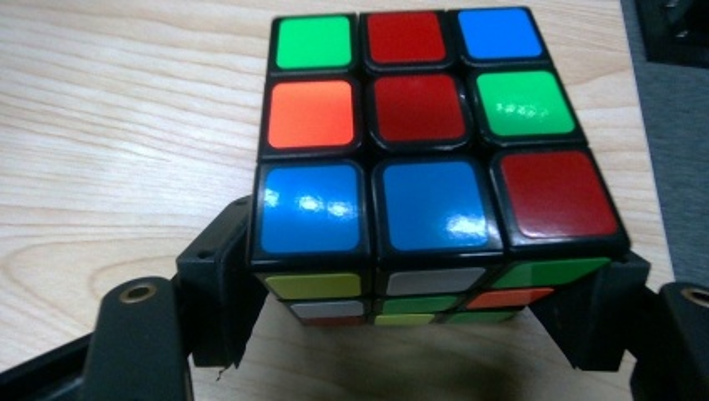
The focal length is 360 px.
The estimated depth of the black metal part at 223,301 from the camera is 0.072 m.
